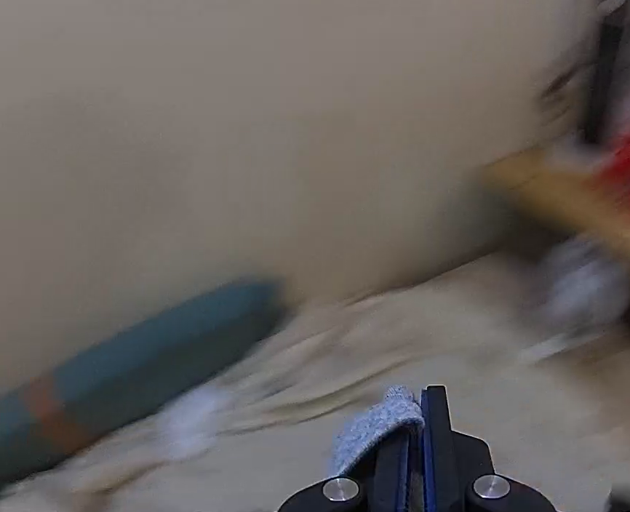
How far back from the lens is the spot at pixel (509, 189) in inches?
About 40.7 inches.
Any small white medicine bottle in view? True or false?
False.
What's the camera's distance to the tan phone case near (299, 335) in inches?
No tan phone case visible.
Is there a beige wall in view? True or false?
True.
